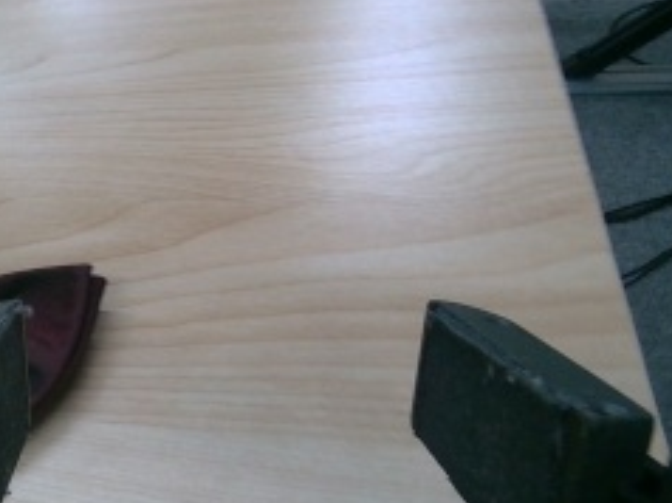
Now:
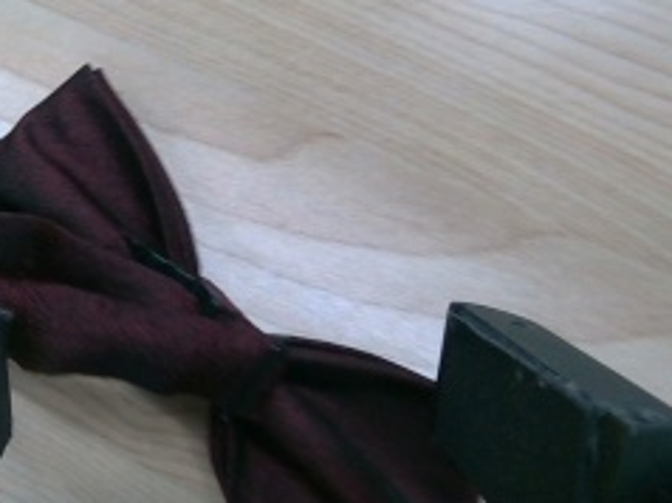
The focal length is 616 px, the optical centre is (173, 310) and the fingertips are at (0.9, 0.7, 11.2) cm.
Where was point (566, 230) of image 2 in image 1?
[147, 198]
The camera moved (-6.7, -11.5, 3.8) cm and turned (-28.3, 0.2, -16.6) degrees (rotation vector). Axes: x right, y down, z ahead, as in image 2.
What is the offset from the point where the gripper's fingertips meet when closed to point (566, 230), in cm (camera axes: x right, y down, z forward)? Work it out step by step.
Match in image 1: (147, 198)
Lens distortion: small
Without the rotation = (147, 198) rotated by (28.3, -0.2, 16.6) degrees = (232, -181)
Shift in y = -181 - 230 = -411 px
Pixels from centre = -181 - 310 = -491 px
Depth = (focal length × move down - pixels from centre × move ahead) / shift = (616 × (-11.5) - (-491) × 3.8) / (-411) = (-7084 - (-1865.8)) / (-411) = -5218.2 / (-411) = 12.7 cm
Right of the camera = (x - centre x) × depth / focal length = (566 - 173) × 12.7 / 616 = 8.1 cm
Down from the camera = (y - centre y) × depth / focal length = (230 - 310) × 12.7 / 616 = -1.6 cm
From the fingertips = (right, down, depth) - fingertips = (8.1, -1.6, 12.7) - (0.9, 0.7, 11.2) = (7.2, -2.3, 1.5) cm
Between the fingers? no
